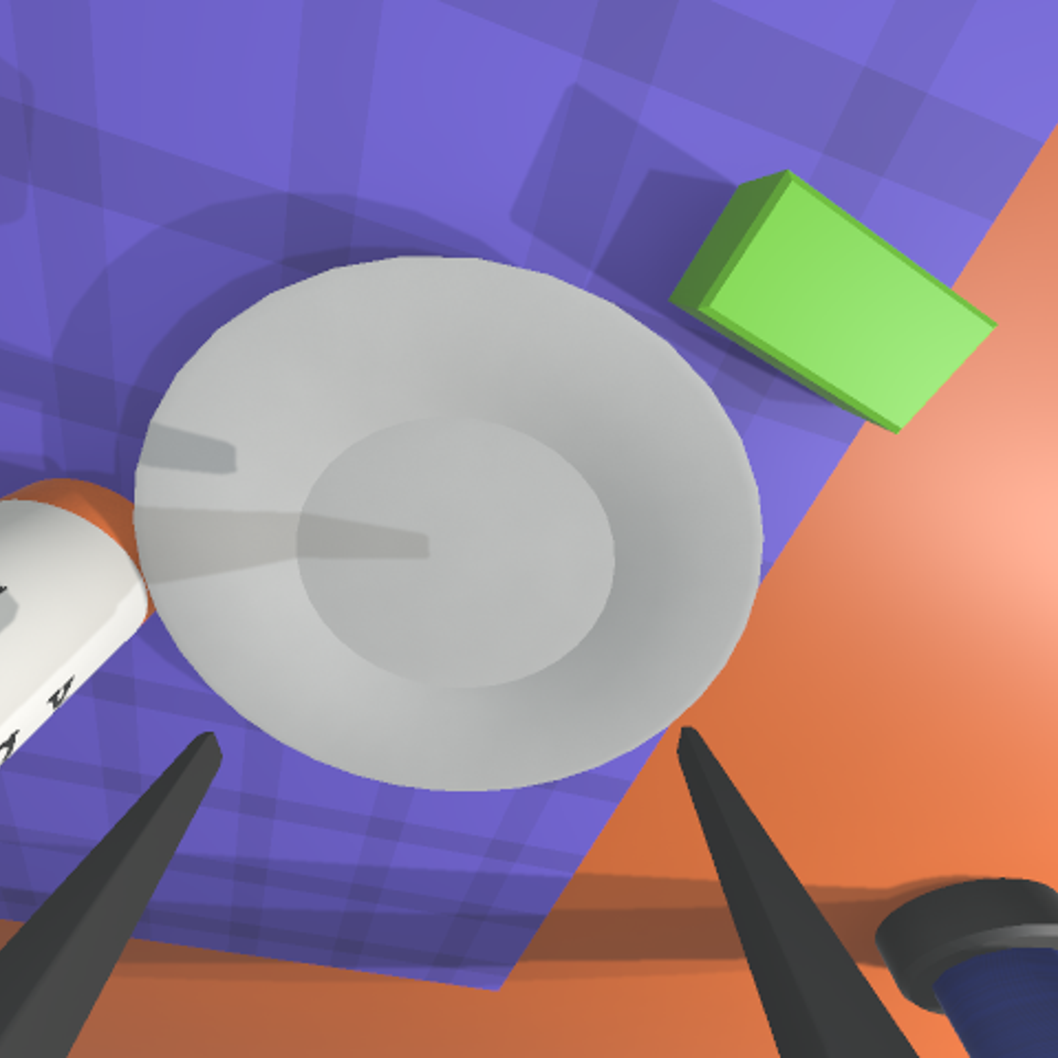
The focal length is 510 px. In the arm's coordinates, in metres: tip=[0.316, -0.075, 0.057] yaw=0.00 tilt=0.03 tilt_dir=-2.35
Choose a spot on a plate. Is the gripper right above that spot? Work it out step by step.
Plate: pixel (448, 523)
Spot straight below the gripper: (473, 557)
Error right in the image ≈ -0.007 m
Error up in the image ≈ 0.012 m
Image right, in the arm's axes = (cos(yaw), sin(yaw)) = (cos(0.00), sin(0.00)) = (1.000, 0.000)
Image up, in the arm's axes = (-sin(yaw), cos(yaw)) = (0.000, 1.000)
Move = error right × image right + error up × image up = -0.007 × (1.000, 0.000) + 0.012 × (0.000, 1.000) = (-0.007, 0.012) m
New position = tip + move = (0.316, -0.075) + (-0.007, 0.012) = (0.309, -0.063) m
Distance to move = √((-0.007)² + 0.012²) = 0.014 m
Lined up (within 0.02 m)? 0.014 < 0.02, so yes
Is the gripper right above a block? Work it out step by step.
Block: pixel (829, 303)
Spot straight below the gripper: (473, 557)
Error right in the image ≈ 0.075 m
Error up in the image ≈ 0.073 m
Image right, in the arm's axes = (cos(yaw), sin(yaw)) = (cos(0.00), sin(0.00)) = (1.000, 0.000)
Image up, in the arm's axes = (-sin(yaw), cos(yaw)) = (0.000, 1.000)
Move = error right × image right + error up × image up = 0.075 × (1.000, 0.000) + 0.073 × (0.000, 1.000) = (0.075, 0.073) m
New position = tip + move = (0.316, -0.075) + (0.075, 0.073) = (0.391, -0.002) m
Distance to move = √(0.075² + 0.073²) = 0.105 m
Lined up (within 0.02 m)? 0.105 ≥ 0.02, so no
